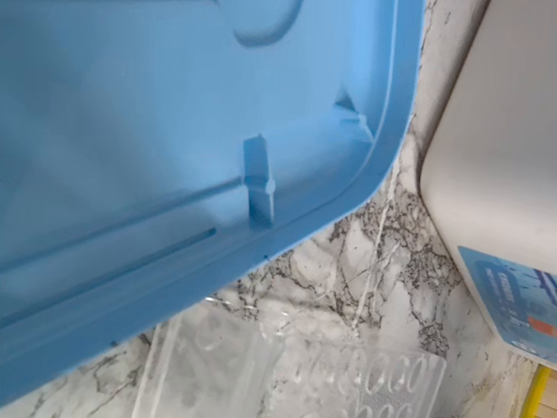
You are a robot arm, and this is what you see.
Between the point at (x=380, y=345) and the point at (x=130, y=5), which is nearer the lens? point at (x=130, y=5)
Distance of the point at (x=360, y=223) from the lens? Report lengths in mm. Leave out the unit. 195
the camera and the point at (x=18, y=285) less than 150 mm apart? yes
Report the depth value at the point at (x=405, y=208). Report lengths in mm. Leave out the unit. 224
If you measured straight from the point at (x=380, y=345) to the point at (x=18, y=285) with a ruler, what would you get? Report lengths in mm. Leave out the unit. 188
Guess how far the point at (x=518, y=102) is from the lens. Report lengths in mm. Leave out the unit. 202
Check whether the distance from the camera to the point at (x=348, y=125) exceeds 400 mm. no
